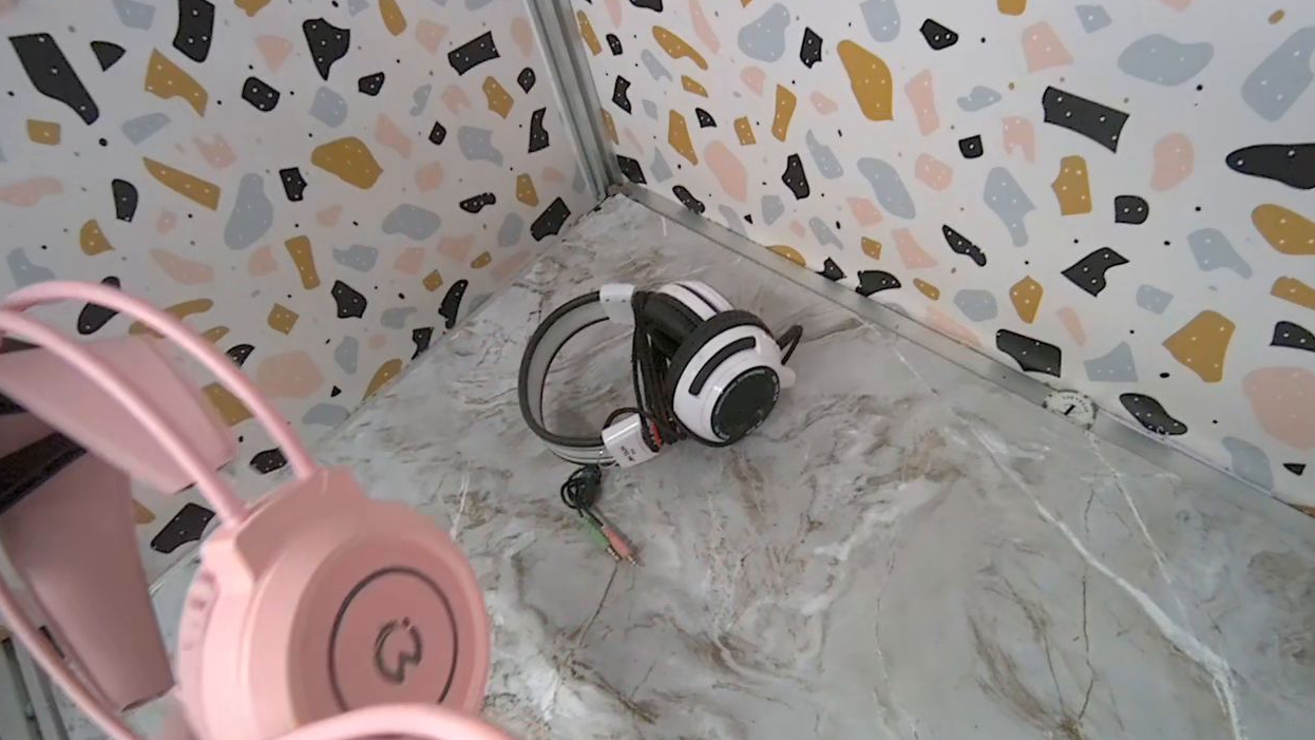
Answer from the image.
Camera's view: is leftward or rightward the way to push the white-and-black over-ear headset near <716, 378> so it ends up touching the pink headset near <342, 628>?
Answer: Leftward.
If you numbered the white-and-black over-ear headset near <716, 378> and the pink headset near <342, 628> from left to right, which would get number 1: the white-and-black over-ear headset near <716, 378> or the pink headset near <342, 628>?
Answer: The pink headset.
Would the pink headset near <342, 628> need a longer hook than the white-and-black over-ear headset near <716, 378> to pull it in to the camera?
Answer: No.
